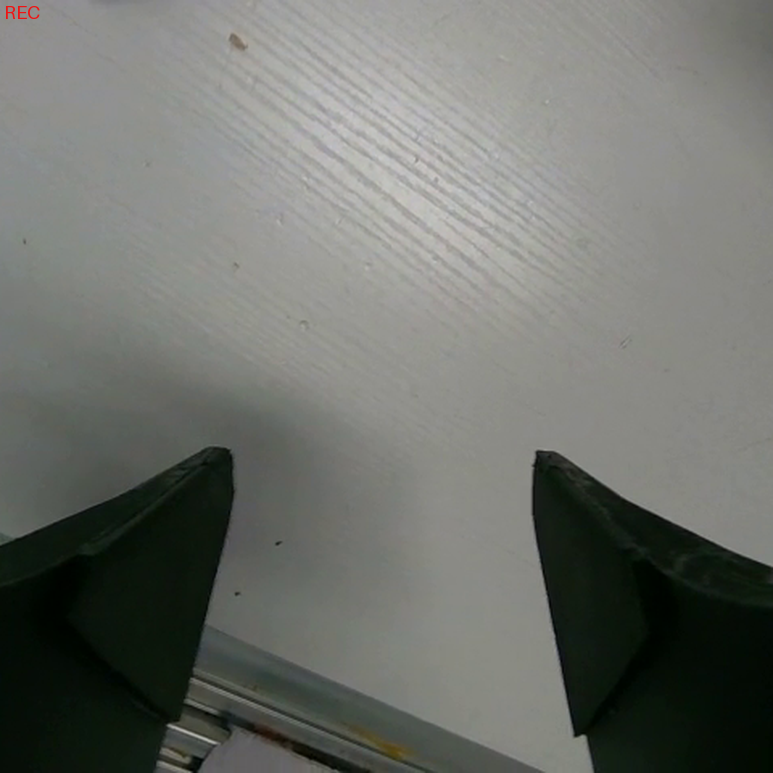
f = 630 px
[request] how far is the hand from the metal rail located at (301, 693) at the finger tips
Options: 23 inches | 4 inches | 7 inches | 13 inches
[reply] 7 inches
